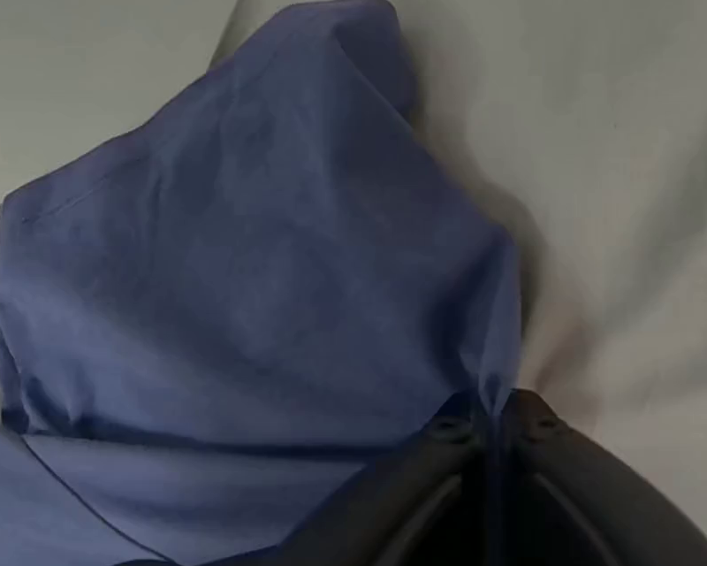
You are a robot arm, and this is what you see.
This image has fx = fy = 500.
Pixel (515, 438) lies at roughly 0.087 metres from the camera.
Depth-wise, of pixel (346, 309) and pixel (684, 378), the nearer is pixel (684, 378).
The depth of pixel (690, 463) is 0.096 metres.
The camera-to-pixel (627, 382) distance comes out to 0.104 metres.
